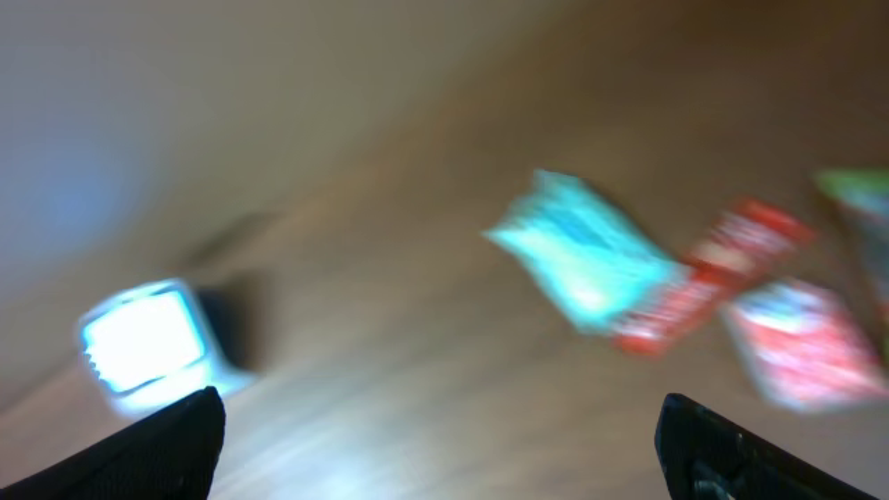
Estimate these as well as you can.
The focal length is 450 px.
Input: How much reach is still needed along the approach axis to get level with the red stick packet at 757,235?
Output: 245 mm
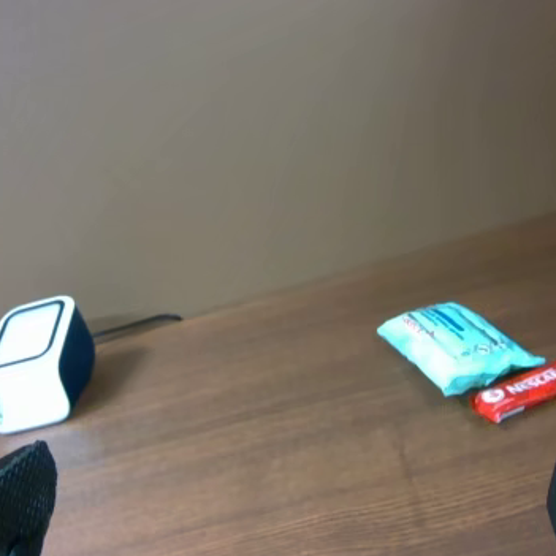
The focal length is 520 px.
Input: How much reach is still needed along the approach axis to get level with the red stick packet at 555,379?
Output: 227 mm
